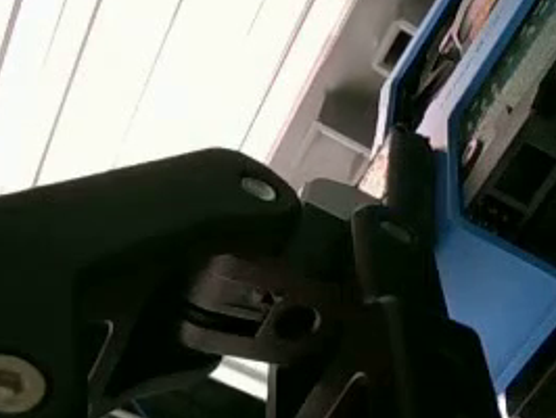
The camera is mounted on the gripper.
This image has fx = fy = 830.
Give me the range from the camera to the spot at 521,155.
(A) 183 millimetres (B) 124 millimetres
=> B
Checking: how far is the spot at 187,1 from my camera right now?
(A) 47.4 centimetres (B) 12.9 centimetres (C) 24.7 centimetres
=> A
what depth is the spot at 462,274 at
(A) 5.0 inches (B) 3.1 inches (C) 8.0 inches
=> A
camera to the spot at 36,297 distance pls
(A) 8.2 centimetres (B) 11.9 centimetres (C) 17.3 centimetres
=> A
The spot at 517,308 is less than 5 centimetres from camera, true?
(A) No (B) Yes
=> A
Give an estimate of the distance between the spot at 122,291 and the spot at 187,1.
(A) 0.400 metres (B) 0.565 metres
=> A
